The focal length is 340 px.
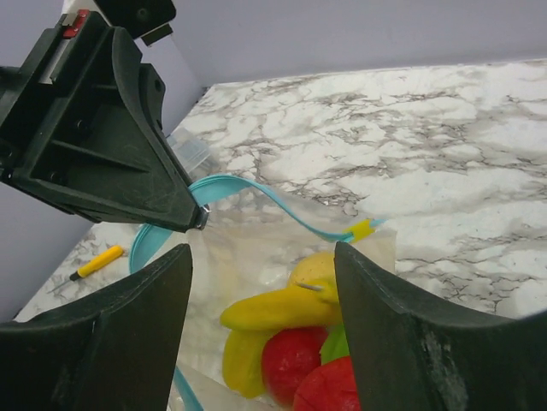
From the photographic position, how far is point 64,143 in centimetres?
16.0

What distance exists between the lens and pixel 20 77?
16.3cm

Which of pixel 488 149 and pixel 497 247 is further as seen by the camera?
pixel 488 149

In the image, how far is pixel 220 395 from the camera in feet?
1.172

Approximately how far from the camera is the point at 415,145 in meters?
0.467

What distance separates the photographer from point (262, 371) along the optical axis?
0.309m

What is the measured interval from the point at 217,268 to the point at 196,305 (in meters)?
0.056

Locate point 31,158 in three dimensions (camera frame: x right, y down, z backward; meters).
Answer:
(-0.115, -0.023, -0.156)

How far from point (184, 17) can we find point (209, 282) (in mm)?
612

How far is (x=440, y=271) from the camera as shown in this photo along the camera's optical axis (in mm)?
346

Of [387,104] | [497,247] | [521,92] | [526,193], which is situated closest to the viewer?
[497,247]

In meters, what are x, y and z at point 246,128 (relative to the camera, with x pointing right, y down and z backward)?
(-0.058, -0.155, -0.667)

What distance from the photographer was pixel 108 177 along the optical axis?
0.165m

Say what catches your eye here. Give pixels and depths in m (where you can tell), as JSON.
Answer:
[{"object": "curved zipper", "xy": [228, 185]}, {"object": "yellow banana", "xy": [281, 309], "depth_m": 0.294}]

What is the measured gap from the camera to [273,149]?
588 millimetres

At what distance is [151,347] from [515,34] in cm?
61.5

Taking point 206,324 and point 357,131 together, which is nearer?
point 206,324

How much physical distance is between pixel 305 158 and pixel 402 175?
159 millimetres
